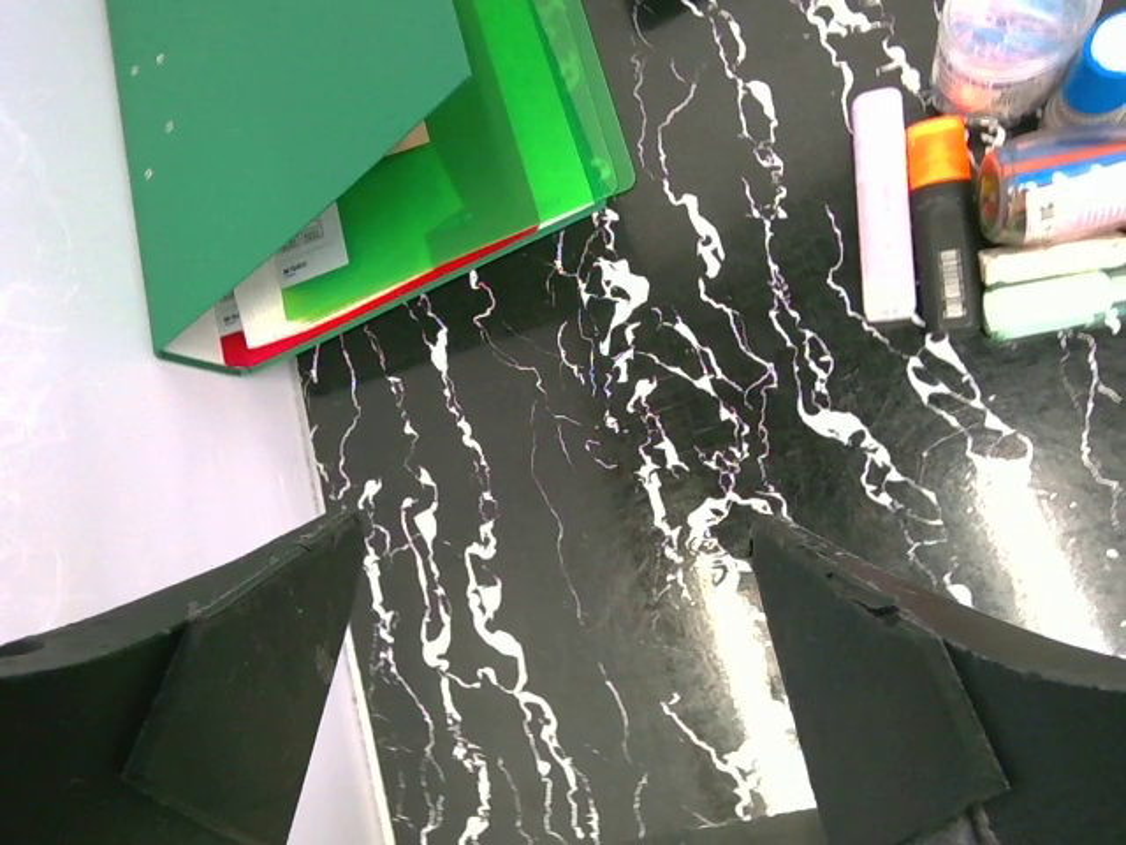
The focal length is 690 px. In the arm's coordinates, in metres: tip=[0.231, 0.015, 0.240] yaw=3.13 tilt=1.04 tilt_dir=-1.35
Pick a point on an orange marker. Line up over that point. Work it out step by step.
Orange marker: at (942, 220)
Where the gripper would land: (719, 522)
Offset right in the image ≈ 0.111 m
Offset up in the image ≈ 0.146 m
Image right, in the arm's axes = (cos(yaw), sin(yaw)) = (cos(3.13), sin(3.13)) = (-1.000, 0.012)
Image up, in the arm's axes = (-sin(yaw), cos(yaw)) = (-0.012, -1.000)
Move = offset right · image right + offset up · image up = 0.111 · (-1.000, 0.012) + 0.146 · (-0.012, -1.000) = (-0.113, -0.145) m
New position = tip + move = (0.231, 0.015) + (-0.113, -0.145) = (0.118, -0.130) m
Length of the move = √((-0.113)² + (-0.145)²) = 0.184 m
Already lined up (within 0.02 m)? 0.184 ≥ 0.02, so no
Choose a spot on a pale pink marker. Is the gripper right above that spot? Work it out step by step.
Pale pink marker: at (880, 203)
Where the gripper would land: (719, 522)
Offset right in the image ≈ 0.084 m
Offset up in the image ≈ 0.158 m
Image right, in the arm's axes = (cos(yaw), sin(yaw)) = (cos(3.13), sin(3.13)) = (-1.000, 0.012)
Image up, in the arm's axes = (-sin(yaw), cos(yaw)) = (-0.012, -1.000)
Move = offset right · image right + offset up · image up = 0.084 · (-1.000, 0.012) + 0.158 · (-0.012, -1.000) = (-0.086, -0.157) m
New position = tip + move = (0.231, 0.015) + (-0.086, -0.157) = (0.145, -0.142) m
Length of the move = √((-0.086)² + (-0.157)²) = 0.179 m
Lined up (within 0.02 m)? 0.179 ≥ 0.02, so no
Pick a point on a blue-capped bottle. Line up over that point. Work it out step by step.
Blue-capped bottle: at (1100, 74)
Where the gripper would land: (719, 522)
Offset right in the image ≈ 0.165 m
Offset up in the image ≈ 0.182 m
Image right, in the arm's axes = (cos(yaw), sin(yaw)) = (cos(3.13), sin(3.13)) = (-1.000, 0.012)
Image up, in the arm's axes = (-sin(yaw), cos(yaw)) = (-0.012, -1.000)
Move = offset right · image right + offset up · image up = 0.165 · (-1.000, 0.012) + 0.182 · (-0.012, -1.000) = (-0.167, -0.180) m
New position = tip + move = (0.231, 0.015) + (-0.167, -0.180) = (0.064, -0.165) m
Length of the move = √((-0.167)² + (-0.180)²) = 0.246 m
Already lined up (within 0.02 m)? 0.246 ≥ 0.02, so no
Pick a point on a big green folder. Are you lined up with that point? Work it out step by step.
Big green folder: at (298, 124)
Where the gripper would land: (719, 522)
Offset right in the image ≈ -0.195 m
Offset up in the image ≈ 0.202 m
Image right, in the arm's axes = (cos(yaw), sin(yaw)) = (cos(3.13), sin(3.13)) = (-1.000, 0.012)
Image up, in the arm's axes = (-sin(yaw), cos(yaw)) = (-0.012, -1.000)
Move = offset right · image right + offset up · image up = -0.195 · (-1.000, 0.012) + 0.202 · (-0.012, -1.000) = (0.193, -0.204) m
New position = tip + move = (0.231, 0.015) + (0.193, -0.204) = (0.424, -0.189) m
Length of the move = √(0.193² + (-0.204)²) = 0.281 m
Lined up (within 0.02 m)? 0.281 ≥ 0.02, so no
